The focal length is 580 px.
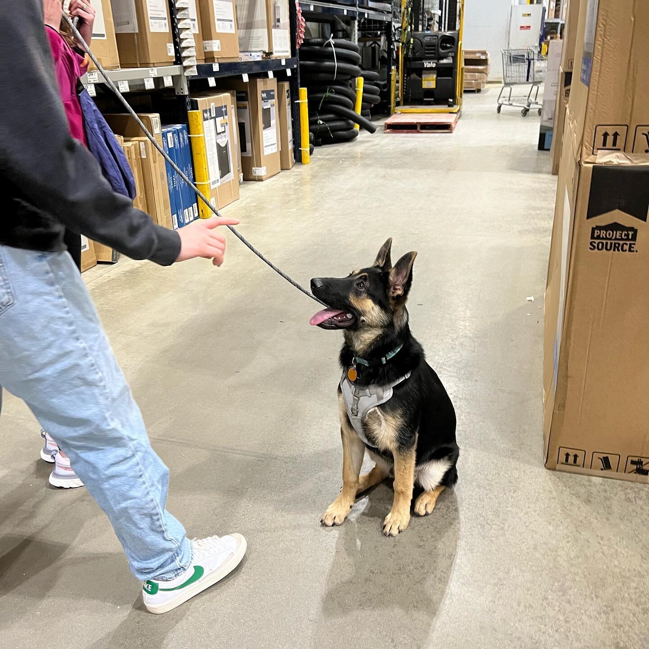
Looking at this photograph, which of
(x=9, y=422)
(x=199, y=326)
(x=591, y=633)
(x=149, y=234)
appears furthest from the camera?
(x=199, y=326)

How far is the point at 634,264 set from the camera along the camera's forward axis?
156 centimetres

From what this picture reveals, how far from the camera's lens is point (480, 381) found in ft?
7.63

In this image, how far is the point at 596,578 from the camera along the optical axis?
1435 millimetres

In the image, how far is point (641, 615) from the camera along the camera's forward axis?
1.33 meters

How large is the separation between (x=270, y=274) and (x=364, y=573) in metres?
2.24

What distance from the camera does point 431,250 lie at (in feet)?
12.3

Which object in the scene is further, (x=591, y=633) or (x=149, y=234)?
(x=591, y=633)

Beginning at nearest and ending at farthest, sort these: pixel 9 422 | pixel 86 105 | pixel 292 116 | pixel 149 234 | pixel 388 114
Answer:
pixel 149 234 < pixel 86 105 < pixel 9 422 < pixel 292 116 < pixel 388 114

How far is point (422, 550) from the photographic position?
1539 mm

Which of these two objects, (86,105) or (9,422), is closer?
(86,105)

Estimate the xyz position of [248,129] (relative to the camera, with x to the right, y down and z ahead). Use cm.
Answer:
(-72, -184, 547)

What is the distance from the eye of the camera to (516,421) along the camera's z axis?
6.84 ft

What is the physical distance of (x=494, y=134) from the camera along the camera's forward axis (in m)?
7.92

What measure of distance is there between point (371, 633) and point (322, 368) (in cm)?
126

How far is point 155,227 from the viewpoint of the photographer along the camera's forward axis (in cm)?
100

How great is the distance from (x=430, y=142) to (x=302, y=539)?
22.3 ft

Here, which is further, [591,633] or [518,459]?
[518,459]

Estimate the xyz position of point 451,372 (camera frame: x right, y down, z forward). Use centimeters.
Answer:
(52, 20, 239)

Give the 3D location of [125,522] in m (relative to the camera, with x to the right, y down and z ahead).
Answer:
(-0.40, 0.40, 1.16)

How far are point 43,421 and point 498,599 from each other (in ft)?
3.59

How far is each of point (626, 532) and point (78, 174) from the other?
1.59 meters

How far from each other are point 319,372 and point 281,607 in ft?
3.78
